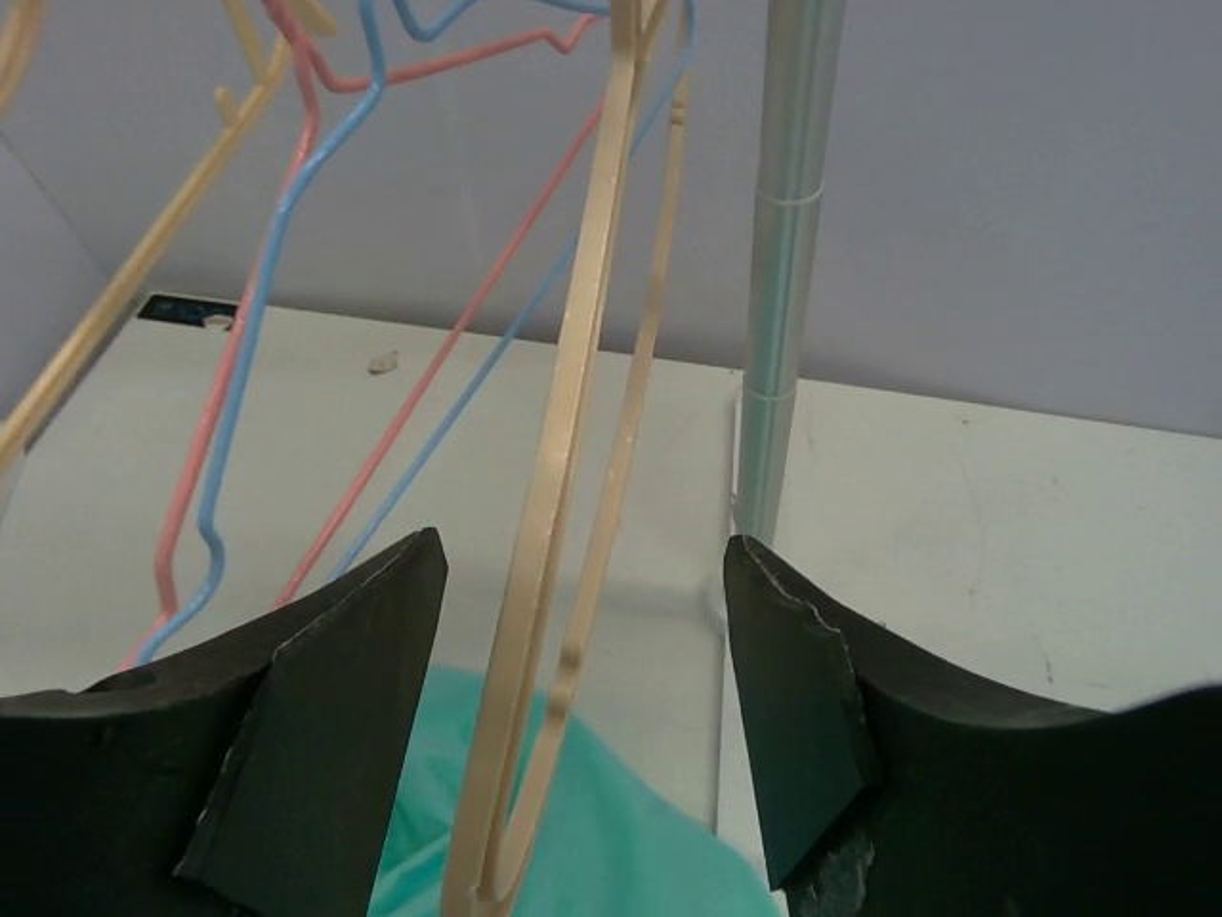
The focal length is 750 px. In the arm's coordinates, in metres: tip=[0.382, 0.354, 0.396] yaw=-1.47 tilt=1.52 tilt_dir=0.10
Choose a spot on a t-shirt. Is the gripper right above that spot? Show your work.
T-shirt: at (611, 860)
Where the gripper would land: (580, 552)
Gap right in the picture ≈ -0.012 m (measured parallel to the ground, though from here the point appears right of the landing spot)
Gap up in the picture ≈ -0.006 m
Picture right, in the arm's axes = (cos(yaw), sin(yaw)) = (cos(-1.47), sin(-1.47)) = (0.101, -0.995)
Picture up, in the arm's axes = (-sin(yaw), cos(yaw)) = (0.995, 0.101)
Move = gap right × picture right + gap up × picture up = -0.012 × (0.101, -0.995) + (-0.006) × (0.995, 0.101) = (-0.007, 0.011) m
Target = tip + move = (0.382, 0.354) + (-0.007, 0.011) = (0.375, 0.365) m
Distance to move = √((-0.007)² + 0.011²) = 0.013 m
Lined up (within 0.02 m)? 0.013 < 0.02, so yes
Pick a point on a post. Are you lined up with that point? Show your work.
Post: at (783, 287)
Where the gripper would land: (580, 552)
Gap right in the picture ≈ 0.065 m
Gap up in the picture ≈ 0.135 m
Picture right, in the arm's axes = (cos(yaw), sin(yaw)) = (cos(-1.47), sin(-1.47)) = (0.101, -0.995)
Picture up, in the arm's axes = (-sin(yaw), cos(yaw)) = (0.995, 0.101)
Move = gap right × picture right + gap up × picture up = 0.065 × (0.101, -0.995) + 0.135 × (0.995, 0.101) = (0.141, -0.051) m
Target = tip + move = (0.382, 0.354) + (0.141, -0.051) = (0.523, 0.303) m
Distance to move = √(0.141² + (-0.051)²) = 0.150 m
Lined up (within 0.02 m)? 0.150 ≥ 0.02, so no
